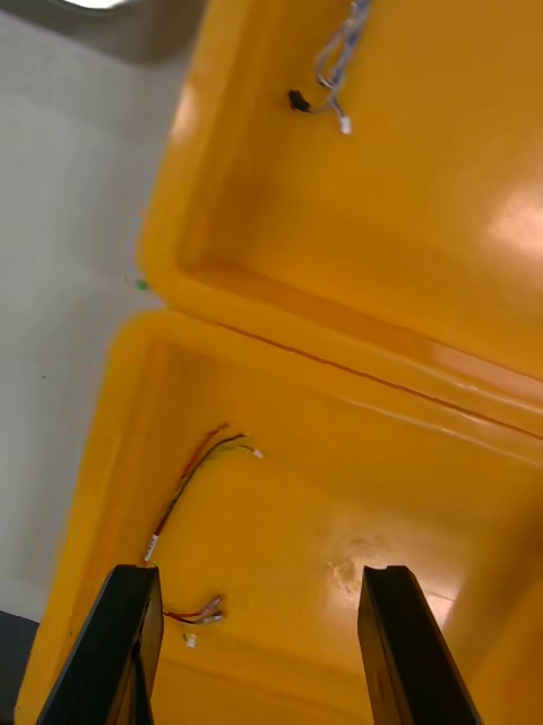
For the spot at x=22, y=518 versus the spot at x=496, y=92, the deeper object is the spot at x=22, y=518.
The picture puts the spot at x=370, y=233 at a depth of 256 mm.
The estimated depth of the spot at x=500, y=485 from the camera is 302 mm.
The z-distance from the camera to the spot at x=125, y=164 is 250 mm.
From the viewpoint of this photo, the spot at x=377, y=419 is 290 mm away.
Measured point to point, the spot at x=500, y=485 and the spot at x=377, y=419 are 100 mm apart.
